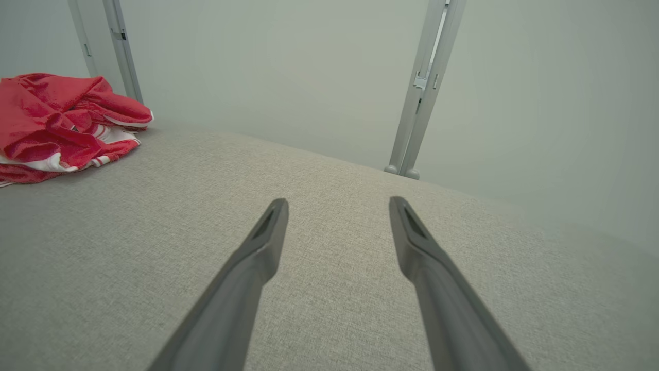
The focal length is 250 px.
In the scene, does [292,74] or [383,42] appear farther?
[292,74]

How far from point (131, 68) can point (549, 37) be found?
4.128 feet

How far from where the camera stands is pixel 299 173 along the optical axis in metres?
0.389

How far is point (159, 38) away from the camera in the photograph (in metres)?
0.822

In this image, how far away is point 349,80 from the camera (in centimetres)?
68.3

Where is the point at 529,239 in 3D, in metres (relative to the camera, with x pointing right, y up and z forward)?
(0.256, -0.071, 0.320)

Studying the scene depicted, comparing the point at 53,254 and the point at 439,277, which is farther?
the point at 53,254

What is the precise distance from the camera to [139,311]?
0.192 m

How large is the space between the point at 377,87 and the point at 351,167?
33.9cm

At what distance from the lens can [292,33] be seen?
67.7 cm

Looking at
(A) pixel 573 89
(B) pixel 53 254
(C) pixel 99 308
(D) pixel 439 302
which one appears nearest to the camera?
(D) pixel 439 302

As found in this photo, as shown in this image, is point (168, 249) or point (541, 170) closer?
point (168, 249)

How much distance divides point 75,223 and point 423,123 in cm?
69.6

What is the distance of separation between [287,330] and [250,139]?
39.1 centimetres

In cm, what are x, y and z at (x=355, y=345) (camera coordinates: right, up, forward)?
(1.9, -11.9, 18.6)

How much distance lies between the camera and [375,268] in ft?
0.804

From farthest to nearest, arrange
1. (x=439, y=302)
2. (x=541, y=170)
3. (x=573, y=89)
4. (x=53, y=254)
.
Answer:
(x=541, y=170), (x=573, y=89), (x=53, y=254), (x=439, y=302)

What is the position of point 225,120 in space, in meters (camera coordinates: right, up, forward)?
(-0.363, 0.225, 0.887)

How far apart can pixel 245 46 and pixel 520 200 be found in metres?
0.884

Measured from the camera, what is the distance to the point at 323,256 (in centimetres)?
25.0

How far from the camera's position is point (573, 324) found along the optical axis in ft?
0.717

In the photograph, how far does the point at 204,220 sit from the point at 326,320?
0.169 metres

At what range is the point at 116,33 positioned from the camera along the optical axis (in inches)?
32.88
